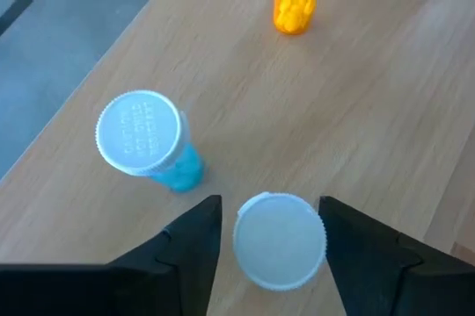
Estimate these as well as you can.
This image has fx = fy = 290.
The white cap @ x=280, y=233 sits 76 mm from the camera.
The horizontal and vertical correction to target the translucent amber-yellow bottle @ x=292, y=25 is 13 mm right and 72 mm up.
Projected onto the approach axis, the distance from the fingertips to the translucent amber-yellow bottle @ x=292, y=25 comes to 78 mm.
